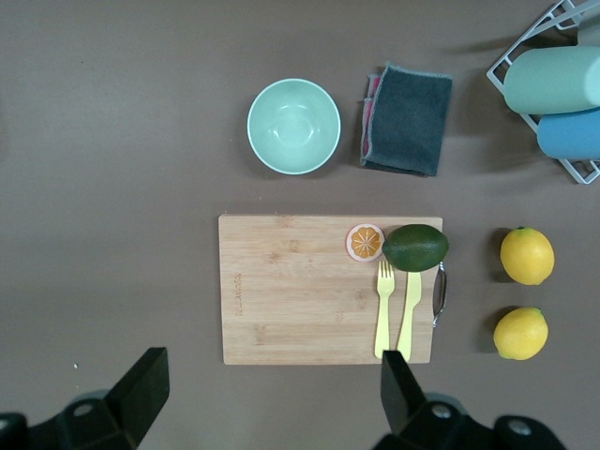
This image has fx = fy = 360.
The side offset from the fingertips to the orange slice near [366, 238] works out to 10.8 cm right.
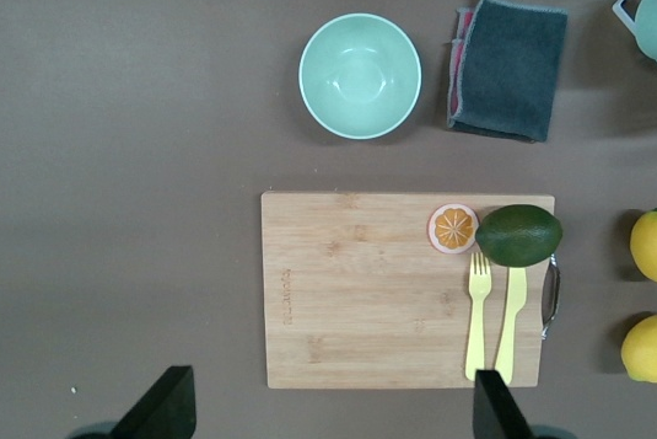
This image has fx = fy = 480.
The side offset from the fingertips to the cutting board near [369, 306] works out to 1.3 cm right.
